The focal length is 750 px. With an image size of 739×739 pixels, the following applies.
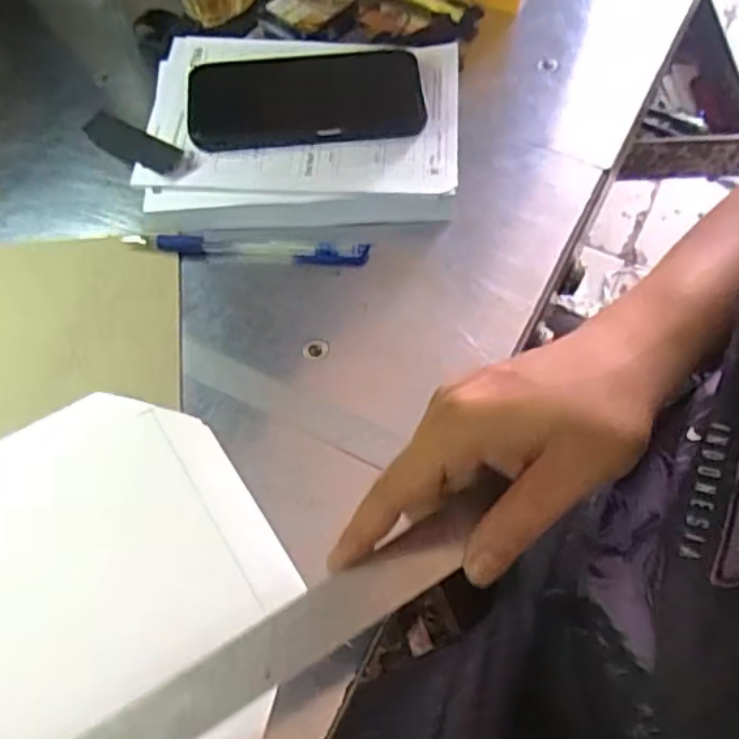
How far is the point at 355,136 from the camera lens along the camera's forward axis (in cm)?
51.5

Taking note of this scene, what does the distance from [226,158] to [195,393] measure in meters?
0.170

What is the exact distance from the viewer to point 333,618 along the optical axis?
0.337 m

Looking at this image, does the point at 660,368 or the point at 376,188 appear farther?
the point at 376,188

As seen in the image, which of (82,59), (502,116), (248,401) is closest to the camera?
(248,401)

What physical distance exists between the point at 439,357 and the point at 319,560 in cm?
14.7

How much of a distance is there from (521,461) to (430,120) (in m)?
0.287

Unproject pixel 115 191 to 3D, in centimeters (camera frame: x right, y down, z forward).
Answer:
(-17.7, -12.4, 52.5)

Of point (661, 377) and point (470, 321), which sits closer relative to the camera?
point (661, 377)

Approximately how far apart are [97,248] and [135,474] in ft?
0.541

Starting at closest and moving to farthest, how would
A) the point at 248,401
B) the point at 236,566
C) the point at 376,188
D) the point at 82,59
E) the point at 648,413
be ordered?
the point at 648,413 → the point at 236,566 → the point at 248,401 → the point at 376,188 → the point at 82,59

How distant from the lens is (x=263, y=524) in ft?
1.342

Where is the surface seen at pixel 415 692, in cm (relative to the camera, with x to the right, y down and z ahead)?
(3.2, 22.1, 51.6)

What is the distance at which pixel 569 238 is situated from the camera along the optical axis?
1.633 feet

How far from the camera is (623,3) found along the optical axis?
66.22 inches

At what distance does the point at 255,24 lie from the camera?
1.964 feet

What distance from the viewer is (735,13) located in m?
1.662

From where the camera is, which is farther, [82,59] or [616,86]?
[616,86]

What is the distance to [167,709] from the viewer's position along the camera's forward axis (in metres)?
0.318

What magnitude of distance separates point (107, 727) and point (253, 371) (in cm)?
20.9

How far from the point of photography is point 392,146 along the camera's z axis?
1.695ft

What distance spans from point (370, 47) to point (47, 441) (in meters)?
0.354

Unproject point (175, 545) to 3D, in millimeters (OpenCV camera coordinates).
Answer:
(-103, 94, 402)
